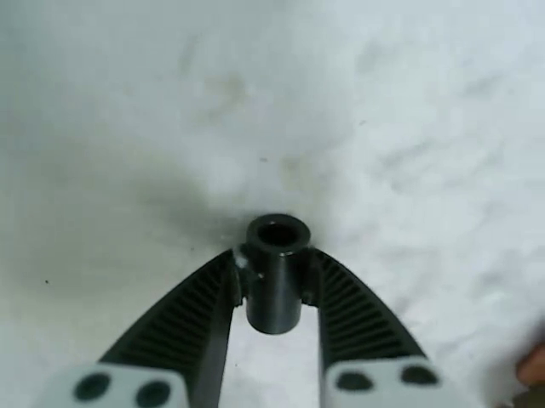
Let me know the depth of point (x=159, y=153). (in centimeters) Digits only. 11.0
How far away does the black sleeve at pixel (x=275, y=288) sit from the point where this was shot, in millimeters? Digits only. 114
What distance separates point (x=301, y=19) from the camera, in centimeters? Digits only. 8.9
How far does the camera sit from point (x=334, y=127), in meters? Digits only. 0.101
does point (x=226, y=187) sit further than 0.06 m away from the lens Yep
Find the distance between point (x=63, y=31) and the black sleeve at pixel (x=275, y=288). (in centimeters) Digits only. 8.8
